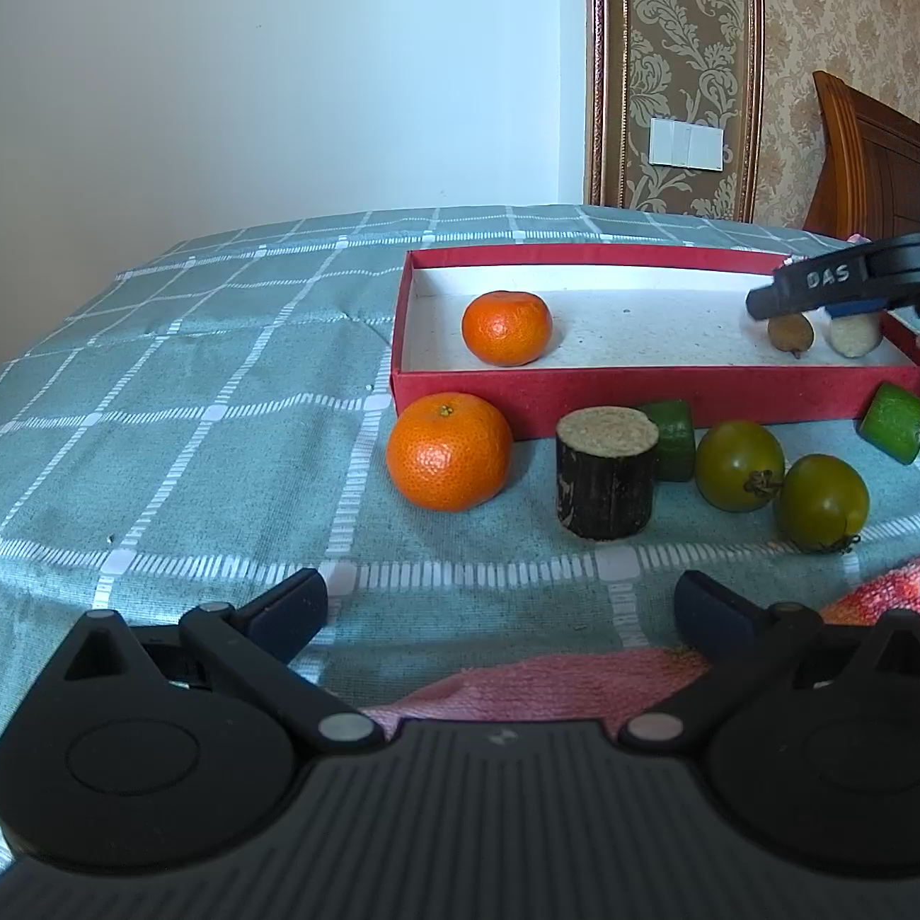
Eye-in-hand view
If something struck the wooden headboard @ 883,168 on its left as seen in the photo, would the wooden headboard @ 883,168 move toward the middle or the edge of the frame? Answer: The edge
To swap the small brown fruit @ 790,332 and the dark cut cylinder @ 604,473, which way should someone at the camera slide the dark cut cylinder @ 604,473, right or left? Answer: Right
